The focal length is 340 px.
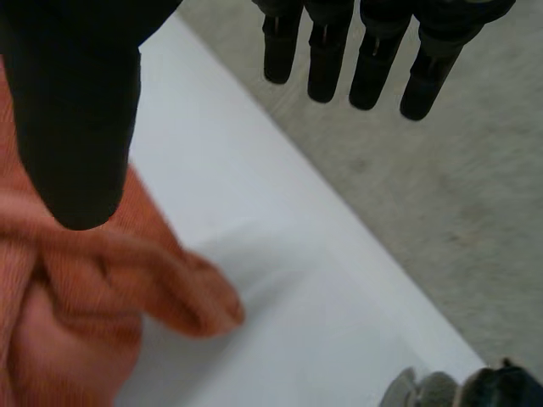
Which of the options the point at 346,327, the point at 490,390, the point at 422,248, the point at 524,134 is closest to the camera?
the point at 490,390

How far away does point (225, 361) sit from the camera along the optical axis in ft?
0.885

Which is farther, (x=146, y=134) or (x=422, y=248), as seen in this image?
(x=422, y=248)

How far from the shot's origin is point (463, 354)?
0.545 m

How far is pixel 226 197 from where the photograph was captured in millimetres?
418

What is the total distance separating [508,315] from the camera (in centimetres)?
54.1

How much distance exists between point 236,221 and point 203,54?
0.477 m

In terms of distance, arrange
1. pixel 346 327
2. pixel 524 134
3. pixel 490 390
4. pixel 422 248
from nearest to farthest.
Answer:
pixel 490 390 < pixel 346 327 < pixel 524 134 < pixel 422 248

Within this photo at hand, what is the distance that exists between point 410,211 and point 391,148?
117 millimetres

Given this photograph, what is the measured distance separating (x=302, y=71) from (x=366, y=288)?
1.387ft

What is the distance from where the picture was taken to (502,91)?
1.616 feet

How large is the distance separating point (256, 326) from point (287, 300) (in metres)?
0.059

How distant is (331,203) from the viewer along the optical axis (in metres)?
0.615

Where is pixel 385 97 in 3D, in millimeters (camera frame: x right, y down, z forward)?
(204, -181, 581)

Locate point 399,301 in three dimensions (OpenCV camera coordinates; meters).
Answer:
(0.205, 0.158, 0.523)

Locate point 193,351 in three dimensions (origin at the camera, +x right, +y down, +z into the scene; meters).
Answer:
(-0.059, 0.117, 0.258)

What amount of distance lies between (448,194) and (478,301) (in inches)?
7.44

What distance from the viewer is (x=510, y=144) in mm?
499

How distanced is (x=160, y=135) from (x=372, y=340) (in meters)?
0.366

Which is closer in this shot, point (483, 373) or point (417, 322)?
point (483, 373)

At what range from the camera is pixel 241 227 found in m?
0.397

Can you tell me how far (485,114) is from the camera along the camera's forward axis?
0.509 m

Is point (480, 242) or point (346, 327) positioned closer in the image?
point (346, 327)
